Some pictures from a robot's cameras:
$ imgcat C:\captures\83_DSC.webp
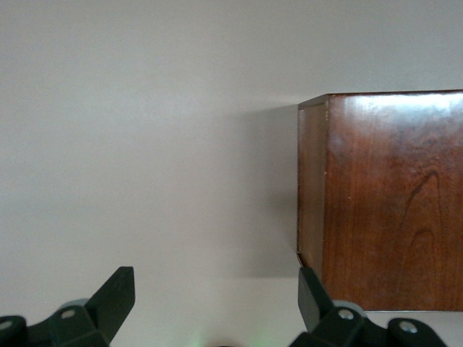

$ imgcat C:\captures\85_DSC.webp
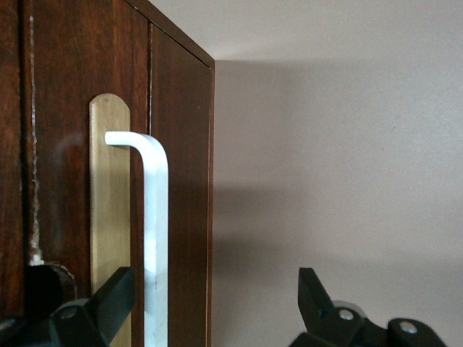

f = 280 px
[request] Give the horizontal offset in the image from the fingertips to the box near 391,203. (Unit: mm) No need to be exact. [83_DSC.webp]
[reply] 245 to the right
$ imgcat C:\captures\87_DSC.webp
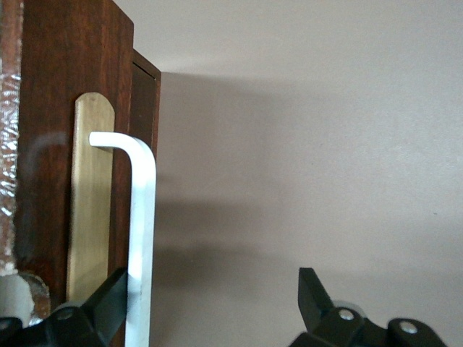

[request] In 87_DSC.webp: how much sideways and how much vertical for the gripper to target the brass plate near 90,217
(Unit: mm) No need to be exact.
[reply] 63 to the left / 43 up
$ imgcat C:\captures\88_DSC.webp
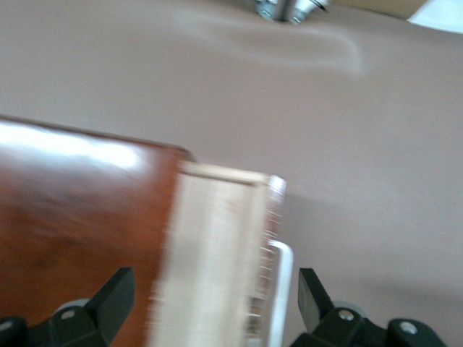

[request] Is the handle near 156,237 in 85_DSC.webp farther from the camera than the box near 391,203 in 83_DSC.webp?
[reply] no
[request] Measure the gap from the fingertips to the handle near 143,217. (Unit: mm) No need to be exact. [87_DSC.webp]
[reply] 61
